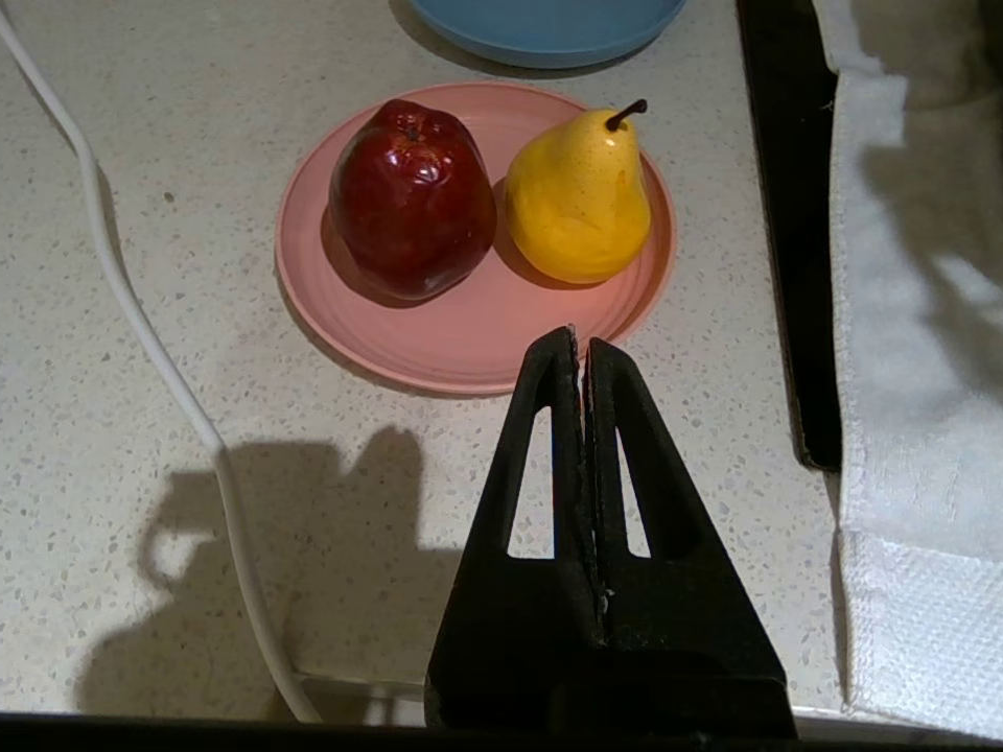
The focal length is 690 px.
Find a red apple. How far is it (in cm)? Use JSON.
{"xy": [410, 197], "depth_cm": 27.5}
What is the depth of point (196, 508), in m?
0.286
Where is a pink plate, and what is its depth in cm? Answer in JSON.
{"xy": [463, 344], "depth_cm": 32.6}
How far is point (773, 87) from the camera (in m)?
0.429
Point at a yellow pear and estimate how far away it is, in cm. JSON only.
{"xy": [578, 197], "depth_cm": 29.3}
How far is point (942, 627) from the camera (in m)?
0.274
